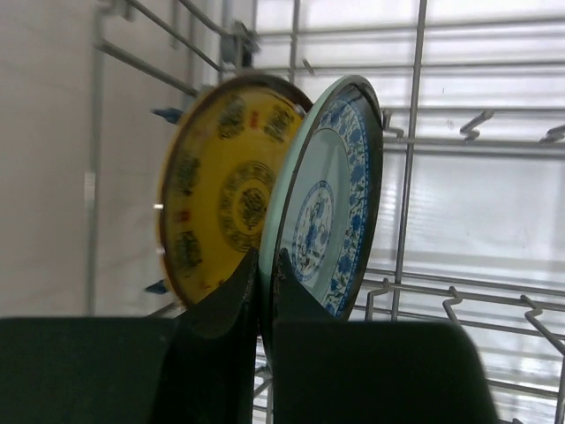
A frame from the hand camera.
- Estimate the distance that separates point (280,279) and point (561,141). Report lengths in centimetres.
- About 24.1 cm apart.
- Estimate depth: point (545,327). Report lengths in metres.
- Depth: 0.244 m.
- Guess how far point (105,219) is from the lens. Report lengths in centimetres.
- Close to 26.2 cm.
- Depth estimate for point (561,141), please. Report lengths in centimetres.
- About 23.5 cm.
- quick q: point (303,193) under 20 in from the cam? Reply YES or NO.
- YES
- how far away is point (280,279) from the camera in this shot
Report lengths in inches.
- It's roughly 4.2 in from the lens.
